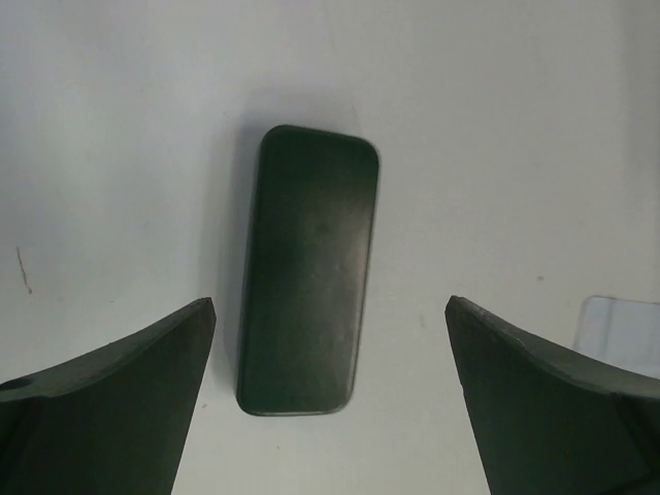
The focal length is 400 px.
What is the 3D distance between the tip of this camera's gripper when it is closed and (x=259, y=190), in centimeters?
8.9

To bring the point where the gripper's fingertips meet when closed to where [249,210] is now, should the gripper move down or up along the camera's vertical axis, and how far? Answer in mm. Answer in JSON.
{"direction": "up", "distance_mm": 41}

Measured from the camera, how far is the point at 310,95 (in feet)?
0.800

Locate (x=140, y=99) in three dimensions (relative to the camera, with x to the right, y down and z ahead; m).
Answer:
(-0.104, -0.082, 0.216)

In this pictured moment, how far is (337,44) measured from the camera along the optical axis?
24.6 cm

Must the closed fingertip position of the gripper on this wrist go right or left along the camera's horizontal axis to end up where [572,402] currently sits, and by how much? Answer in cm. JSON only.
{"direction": "right", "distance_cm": 4.5}

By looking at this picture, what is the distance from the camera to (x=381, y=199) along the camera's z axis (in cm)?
26.3

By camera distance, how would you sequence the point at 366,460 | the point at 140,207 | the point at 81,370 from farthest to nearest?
the point at 366,460
the point at 140,207
the point at 81,370

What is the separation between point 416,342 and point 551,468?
0.667 feet

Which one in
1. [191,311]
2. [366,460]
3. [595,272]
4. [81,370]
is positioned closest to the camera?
[81,370]

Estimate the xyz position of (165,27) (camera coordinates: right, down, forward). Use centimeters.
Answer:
(-9.1, -12.1, 21.7)

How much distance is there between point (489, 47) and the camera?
0.278 m

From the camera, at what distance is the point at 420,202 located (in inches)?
10.71

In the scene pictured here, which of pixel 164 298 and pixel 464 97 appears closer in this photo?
pixel 164 298

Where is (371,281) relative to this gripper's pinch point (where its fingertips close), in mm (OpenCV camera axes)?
(27, 2, 116)

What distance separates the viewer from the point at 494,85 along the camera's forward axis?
0.281 metres

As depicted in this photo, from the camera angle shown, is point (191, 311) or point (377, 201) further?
point (377, 201)

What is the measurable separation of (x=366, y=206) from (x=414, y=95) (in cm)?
8.9

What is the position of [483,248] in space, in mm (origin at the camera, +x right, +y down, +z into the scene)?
(108, -2, 290)

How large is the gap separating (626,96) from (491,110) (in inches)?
5.11

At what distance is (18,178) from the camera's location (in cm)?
20.2

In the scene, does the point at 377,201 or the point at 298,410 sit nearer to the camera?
the point at 298,410

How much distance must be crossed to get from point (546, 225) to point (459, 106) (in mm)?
114

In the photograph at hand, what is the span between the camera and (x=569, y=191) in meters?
0.309

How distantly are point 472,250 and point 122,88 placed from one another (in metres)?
0.241

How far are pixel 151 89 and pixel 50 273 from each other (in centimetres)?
11.2

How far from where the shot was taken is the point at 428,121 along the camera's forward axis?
0.882ft
